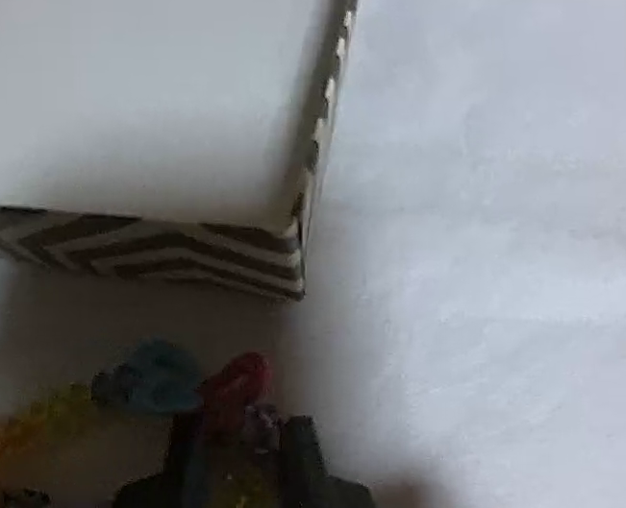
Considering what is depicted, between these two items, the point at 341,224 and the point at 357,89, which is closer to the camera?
the point at 341,224

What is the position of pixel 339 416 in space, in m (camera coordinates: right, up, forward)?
(0.007, -0.037, 0.131)

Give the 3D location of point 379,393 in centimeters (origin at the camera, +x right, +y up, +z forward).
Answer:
(1.6, -3.2, 13.3)

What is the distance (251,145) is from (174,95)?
33 millimetres

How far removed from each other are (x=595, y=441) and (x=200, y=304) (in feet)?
0.339

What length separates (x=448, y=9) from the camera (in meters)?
0.188

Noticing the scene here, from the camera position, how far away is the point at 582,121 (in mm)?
165

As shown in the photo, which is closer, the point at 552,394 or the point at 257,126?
the point at 552,394

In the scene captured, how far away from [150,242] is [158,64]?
0.283ft

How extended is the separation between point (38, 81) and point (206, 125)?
70 mm

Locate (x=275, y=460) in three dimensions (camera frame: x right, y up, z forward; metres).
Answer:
(-0.008, -0.046, 0.125)

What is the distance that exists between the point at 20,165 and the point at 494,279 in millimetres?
143

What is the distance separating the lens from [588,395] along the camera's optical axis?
0.129 meters

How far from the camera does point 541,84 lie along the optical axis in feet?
0.564

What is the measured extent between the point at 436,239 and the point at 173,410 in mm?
77

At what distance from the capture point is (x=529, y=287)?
0.142 metres

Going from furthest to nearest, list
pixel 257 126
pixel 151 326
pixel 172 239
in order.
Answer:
pixel 257 126 > pixel 151 326 > pixel 172 239

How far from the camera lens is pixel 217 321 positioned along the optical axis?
0.143 meters

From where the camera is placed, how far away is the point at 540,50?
17.8 cm

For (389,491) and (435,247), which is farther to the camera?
(435,247)

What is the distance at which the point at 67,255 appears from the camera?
5.38 inches

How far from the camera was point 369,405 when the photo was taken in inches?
5.19

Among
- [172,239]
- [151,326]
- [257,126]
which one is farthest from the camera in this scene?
[257,126]
